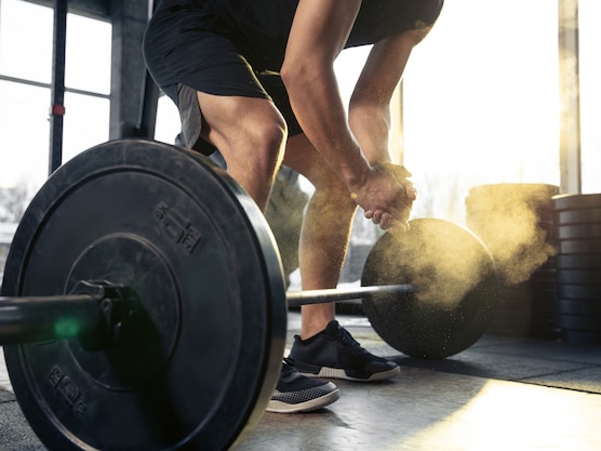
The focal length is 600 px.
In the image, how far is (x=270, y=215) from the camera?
161 inches

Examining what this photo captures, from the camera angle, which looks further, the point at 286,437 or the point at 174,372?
the point at 286,437

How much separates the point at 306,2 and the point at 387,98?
1.79 feet

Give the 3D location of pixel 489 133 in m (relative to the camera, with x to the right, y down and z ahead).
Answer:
(1.26, -0.61, 3.99)

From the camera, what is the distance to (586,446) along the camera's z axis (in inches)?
42.0

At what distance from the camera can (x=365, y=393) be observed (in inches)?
59.4

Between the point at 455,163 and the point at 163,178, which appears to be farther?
the point at 455,163

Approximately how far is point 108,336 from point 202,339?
13cm

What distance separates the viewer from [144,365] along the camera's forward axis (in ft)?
2.57

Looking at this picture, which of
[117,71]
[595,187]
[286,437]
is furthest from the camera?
[117,71]

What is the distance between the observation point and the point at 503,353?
2393 millimetres

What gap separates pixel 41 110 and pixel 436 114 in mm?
4236

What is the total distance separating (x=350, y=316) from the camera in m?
4.39

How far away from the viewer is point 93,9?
705 cm

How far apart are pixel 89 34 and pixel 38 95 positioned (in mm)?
1240

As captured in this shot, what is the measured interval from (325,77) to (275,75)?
18.4 inches

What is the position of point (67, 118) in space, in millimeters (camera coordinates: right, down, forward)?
(-2502, -1149, 6388)

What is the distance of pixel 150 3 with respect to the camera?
280 centimetres

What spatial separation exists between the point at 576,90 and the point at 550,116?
20cm

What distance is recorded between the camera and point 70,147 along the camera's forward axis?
623 cm

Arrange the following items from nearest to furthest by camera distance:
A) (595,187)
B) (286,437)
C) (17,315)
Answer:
1. (17,315)
2. (286,437)
3. (595,187)

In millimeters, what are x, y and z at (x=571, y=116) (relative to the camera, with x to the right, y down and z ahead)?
(1580, -637, 3492)

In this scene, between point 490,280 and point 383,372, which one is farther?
point 490,280
